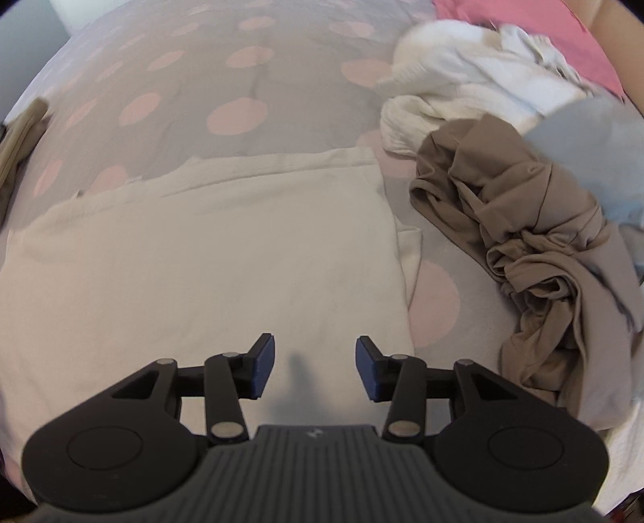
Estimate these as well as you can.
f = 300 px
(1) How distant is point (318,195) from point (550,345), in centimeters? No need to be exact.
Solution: I'd say 22 centimeters.
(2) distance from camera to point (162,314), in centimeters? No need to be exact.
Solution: That's 23 centimeters.
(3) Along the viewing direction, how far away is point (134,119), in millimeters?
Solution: Maybe 338 millimeters.
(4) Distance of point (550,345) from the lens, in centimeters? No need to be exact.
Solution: Roughly 15 centimeters from the viewpoint.
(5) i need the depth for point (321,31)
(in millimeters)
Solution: Roughly 386 millimeters from the viewpoint.
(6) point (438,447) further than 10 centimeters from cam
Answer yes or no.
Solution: No.
